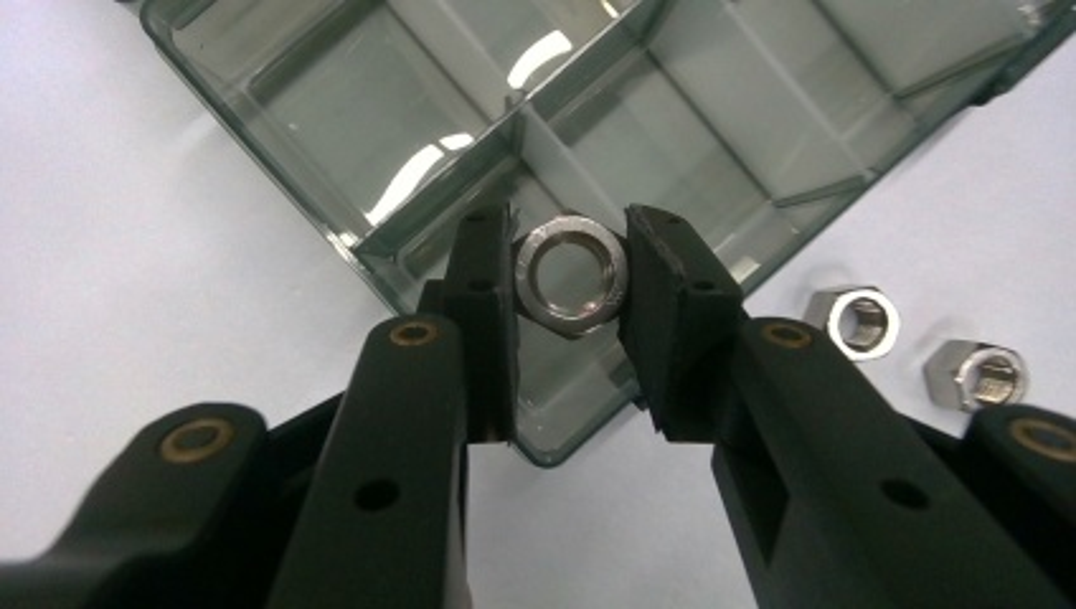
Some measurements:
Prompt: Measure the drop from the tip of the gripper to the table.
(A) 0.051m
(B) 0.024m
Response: A

